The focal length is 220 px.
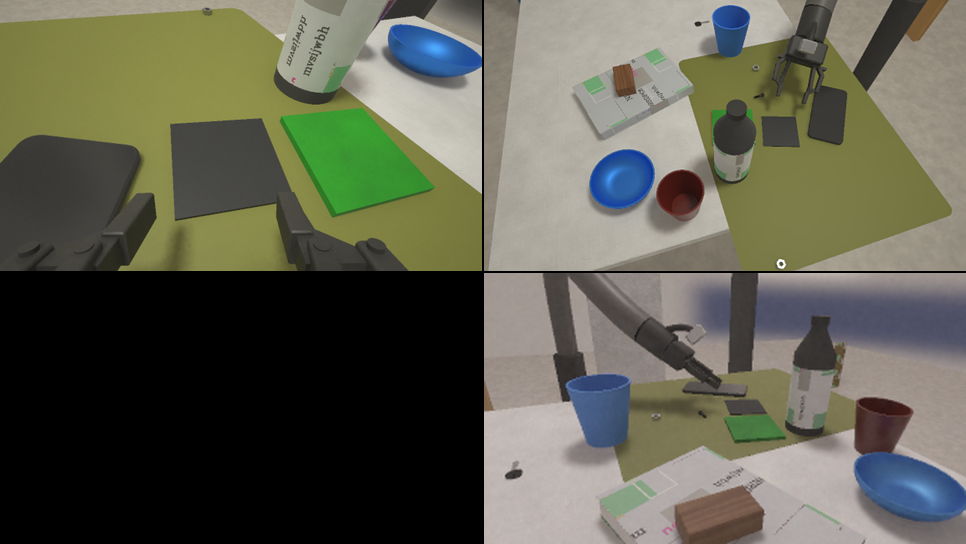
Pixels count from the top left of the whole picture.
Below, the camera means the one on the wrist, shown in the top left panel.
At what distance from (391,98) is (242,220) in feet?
0.75

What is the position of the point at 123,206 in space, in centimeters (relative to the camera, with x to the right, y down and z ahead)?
(-7.0, 4.2, 13.3)

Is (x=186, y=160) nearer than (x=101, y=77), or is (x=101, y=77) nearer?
(x=186, y=160)

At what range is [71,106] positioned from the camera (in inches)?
7.04

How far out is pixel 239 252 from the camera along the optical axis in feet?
0.41

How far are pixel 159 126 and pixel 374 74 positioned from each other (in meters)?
0.27

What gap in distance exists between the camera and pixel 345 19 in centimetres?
16.7

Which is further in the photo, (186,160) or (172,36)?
(172,36)

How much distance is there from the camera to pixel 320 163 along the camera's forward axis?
0.555ft

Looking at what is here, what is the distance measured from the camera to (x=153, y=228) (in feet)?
0.42

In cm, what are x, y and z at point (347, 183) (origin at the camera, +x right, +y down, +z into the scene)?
(7.6, 3.5, 16.0)

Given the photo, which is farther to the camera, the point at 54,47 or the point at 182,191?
the point at 54,47

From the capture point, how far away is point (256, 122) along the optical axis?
0.636 ft

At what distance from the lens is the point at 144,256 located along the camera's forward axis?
118mm

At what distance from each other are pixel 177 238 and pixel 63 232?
5.6cm

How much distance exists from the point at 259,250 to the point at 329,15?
16.9cm

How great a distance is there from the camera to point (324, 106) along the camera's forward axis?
0.23m
